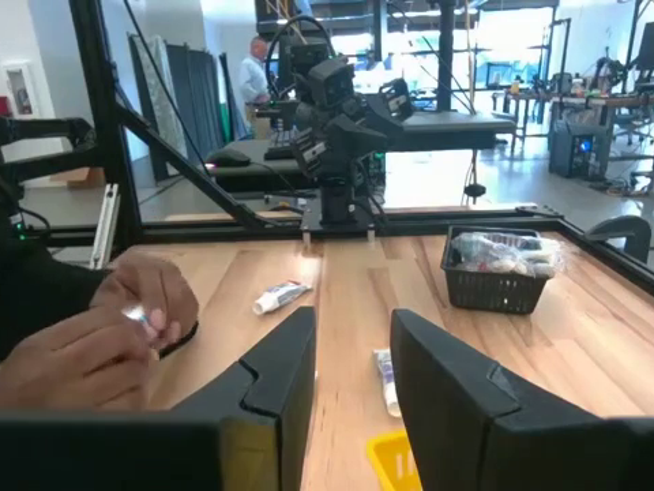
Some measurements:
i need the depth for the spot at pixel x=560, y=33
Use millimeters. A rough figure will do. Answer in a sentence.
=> Its depth is about 3971 mm.
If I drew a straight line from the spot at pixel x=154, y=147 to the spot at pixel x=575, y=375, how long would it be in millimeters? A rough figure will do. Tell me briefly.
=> roughly 646 mm
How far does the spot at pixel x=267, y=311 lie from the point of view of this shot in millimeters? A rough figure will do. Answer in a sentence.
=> That's 514 mm.
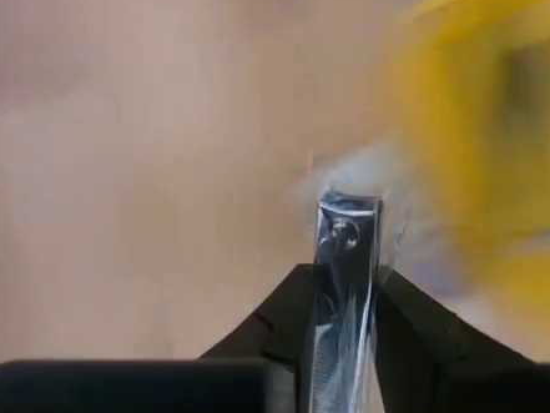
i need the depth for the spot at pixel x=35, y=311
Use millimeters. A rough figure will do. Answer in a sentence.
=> Its depth is about 172 mm.
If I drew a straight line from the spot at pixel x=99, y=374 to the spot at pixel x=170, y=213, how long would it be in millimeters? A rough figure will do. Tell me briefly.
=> roughly 146 mm
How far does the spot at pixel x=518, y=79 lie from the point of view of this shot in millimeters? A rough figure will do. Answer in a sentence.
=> That's 201 mm.
